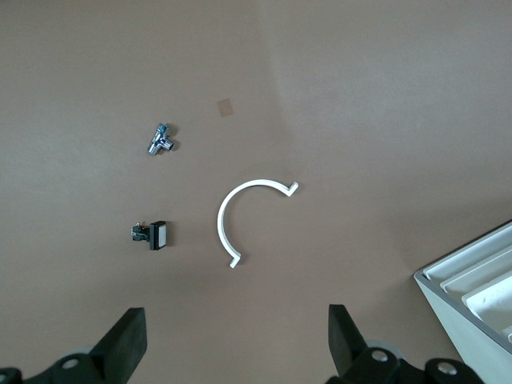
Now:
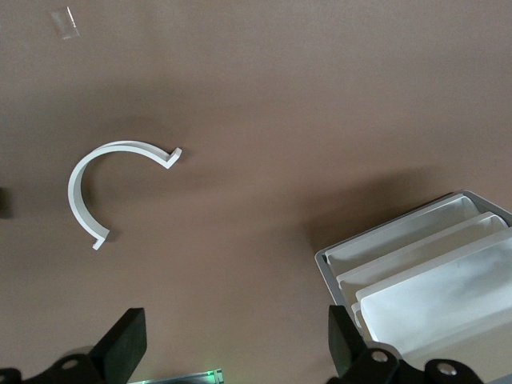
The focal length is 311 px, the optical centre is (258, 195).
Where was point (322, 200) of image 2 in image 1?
[413, 219]
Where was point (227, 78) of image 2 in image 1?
[328, 129]
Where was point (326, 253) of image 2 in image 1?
[425, 271]
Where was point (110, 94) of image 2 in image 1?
[249, 148]
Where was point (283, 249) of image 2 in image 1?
[384, 268]
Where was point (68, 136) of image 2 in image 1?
[219, 180]
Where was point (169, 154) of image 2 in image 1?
[288, 187]
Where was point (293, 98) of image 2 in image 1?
[377, 138]
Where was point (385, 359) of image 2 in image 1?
on the gripper
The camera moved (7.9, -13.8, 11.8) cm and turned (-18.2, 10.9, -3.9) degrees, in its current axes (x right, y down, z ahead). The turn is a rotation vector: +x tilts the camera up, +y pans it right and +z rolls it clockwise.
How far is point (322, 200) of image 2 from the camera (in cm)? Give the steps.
In image 1: (413, 219)
Lens distortion: small
Without the rotation = (413, 219) rotated by (18.2, -10.9, 3.9) degrees = (348, 129)
Disparity in y = 129 - 200 = -71 px
Pixels from centre = 129 - 195 = -66 px
Depth = (focal length · move down - pixels from centre · move ahead) / disparity = (311 · (-13.8) - (-66) · 11.8) / (-71) = (-4291.8 - (-778.8)) / (-71) = -3513 / (-71) = 49.5 cm
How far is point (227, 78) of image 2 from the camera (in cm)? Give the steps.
In image 1: (328, 129)
Lens distortion: small
Without the rotation = (328, 129) rotated by (18.2, -10.9, 3.9) degrees = (280, 21)
Disparity in y = 21 - 78 = -57 px
Pixels from centre = 21 - 195 = -174 px
Depth = (focal length · move down - pixels from centre · move ahead) / disparity = (311 · (-13.8) - (-174) · 11.8) / (-57) = (-4291.8 - (-2053.2)) / (-57) = -2238.6 / (-57) = 39.3 cm
